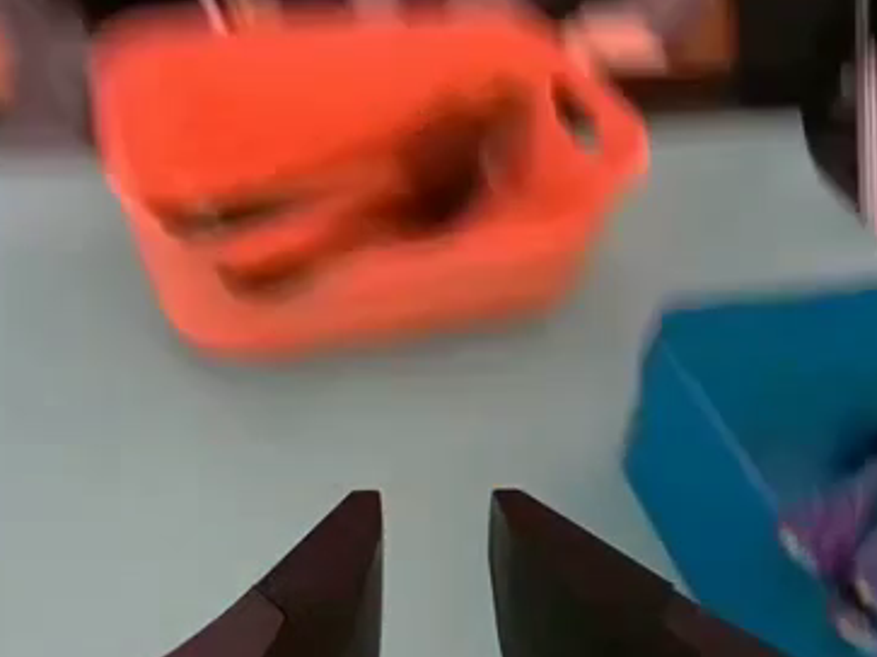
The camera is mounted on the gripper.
(1) remaining TCP advance to the salmon tray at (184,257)?
Solution: About 6.7 inches.
(2) Find the gripper-frame vertical offset from the pointing axis to the salmon tray.
Solution: 0.2 inches up.
(3) The salmon tray is on the left or the right of the end effector?
Solution: Left.
